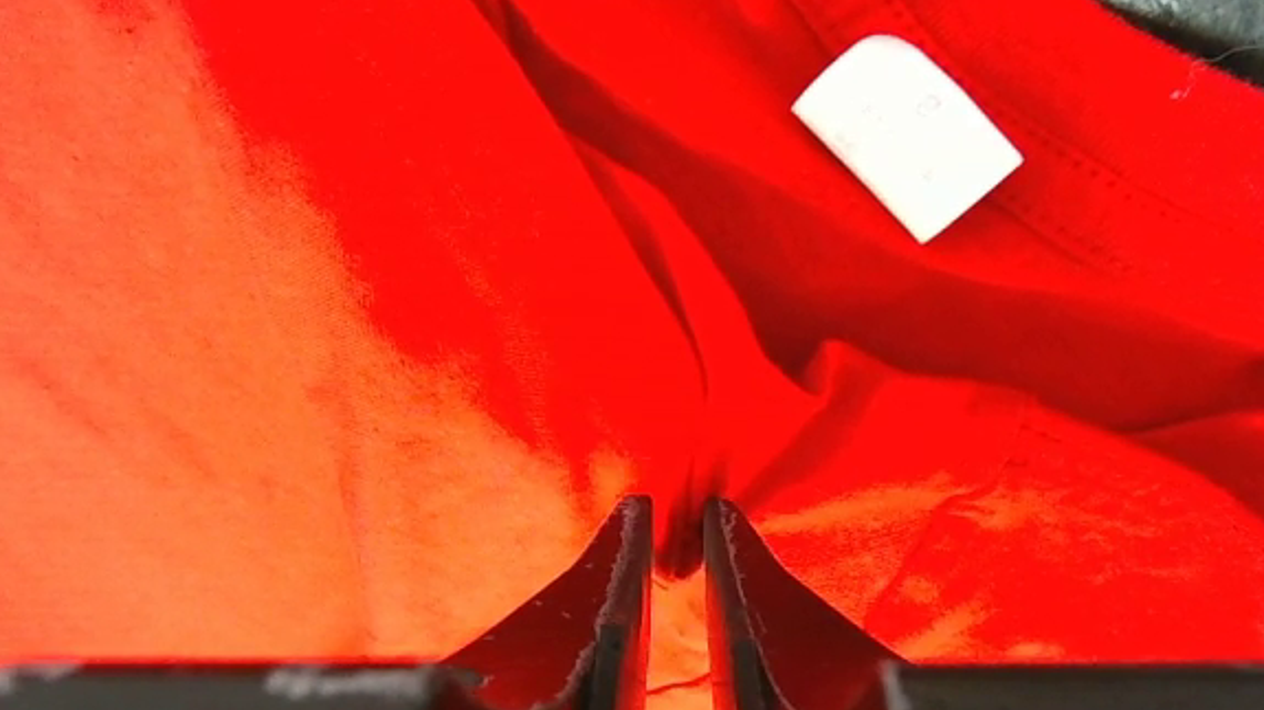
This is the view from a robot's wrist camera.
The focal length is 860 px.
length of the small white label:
1.0 inches
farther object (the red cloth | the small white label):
the red cloth
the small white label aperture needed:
0.6 inches
